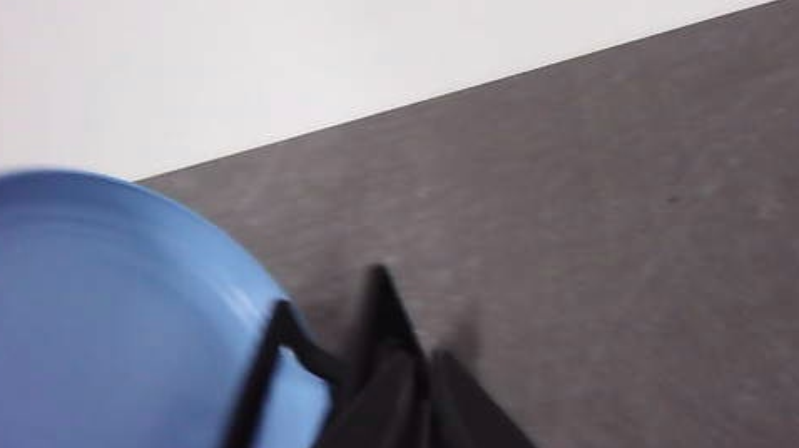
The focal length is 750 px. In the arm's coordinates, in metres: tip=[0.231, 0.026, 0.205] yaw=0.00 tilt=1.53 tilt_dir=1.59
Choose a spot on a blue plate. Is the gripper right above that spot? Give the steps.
Blue plate: pixel (76, 320)
Going straight down, the gripper lands: below the picture
Gap right in the picture ≈ -0.179 m
Gap up in the picture ≈ 0.181 m
Picture right, in the arm's axes = (cos(yaw), sin(yaw)) = (cos(0.00), sin(0.00)) = (1.000, 0.000)
Picture up, in the arm's axes = (-sin(yaw), cos(yaw)) = (0.000, 1.000)
Move = gap right × picture right + gap up × picture up = -0.179 × (1.000, 0.000) + 0.181 × (0.000, 1.000) = (-0.179, 0.181) m
New position = tip + move = (0.231, 0.026) + (-0.179, 0.181) = (0.052, 0.207) m
Length of the move = √((-0.179)² + 0.181²) = 0.255 m
Lined up (within 0.02 m)? 0.255 ≥ 0.02, so no
